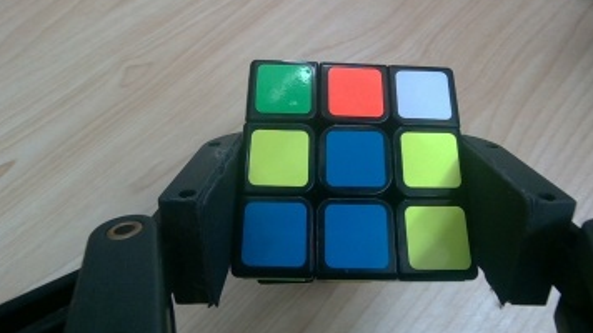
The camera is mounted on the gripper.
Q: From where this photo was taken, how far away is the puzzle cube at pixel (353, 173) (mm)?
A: 83
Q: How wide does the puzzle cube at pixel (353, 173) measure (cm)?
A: 5.1
